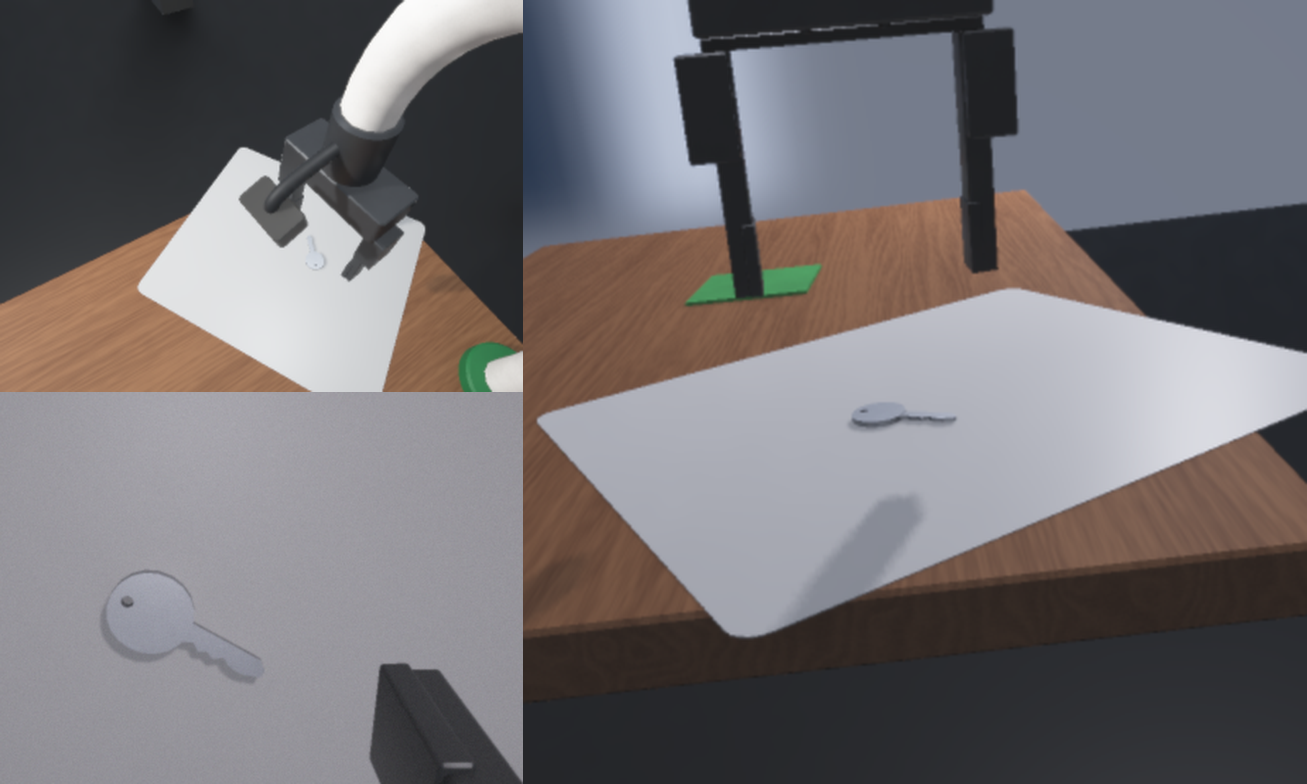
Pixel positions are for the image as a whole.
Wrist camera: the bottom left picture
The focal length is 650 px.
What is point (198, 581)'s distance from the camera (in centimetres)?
20.3

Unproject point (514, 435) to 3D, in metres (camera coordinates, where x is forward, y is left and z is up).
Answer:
(0.195, -0.071, 0.044)

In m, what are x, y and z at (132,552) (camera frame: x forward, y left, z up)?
(0.198, 0.040, 0.011)

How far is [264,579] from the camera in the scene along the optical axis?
0.205m

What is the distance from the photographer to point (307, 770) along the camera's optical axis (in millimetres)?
232

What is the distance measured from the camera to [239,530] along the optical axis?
198 millimetres

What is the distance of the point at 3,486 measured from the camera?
0.187 meters

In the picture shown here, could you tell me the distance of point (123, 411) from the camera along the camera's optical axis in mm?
183

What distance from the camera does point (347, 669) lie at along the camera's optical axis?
21.8 cm

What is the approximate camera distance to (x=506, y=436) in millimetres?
195
